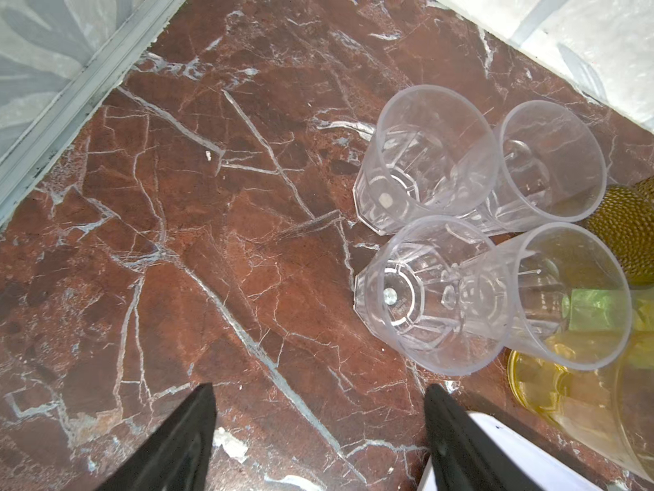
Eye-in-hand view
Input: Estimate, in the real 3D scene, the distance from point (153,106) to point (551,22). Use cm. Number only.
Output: 44.7
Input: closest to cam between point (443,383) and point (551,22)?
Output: point (443,383)
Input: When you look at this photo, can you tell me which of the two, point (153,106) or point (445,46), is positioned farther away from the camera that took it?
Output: point (445,46)
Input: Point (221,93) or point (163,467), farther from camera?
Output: point (221,93)
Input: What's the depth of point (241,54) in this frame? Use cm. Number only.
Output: 26.6
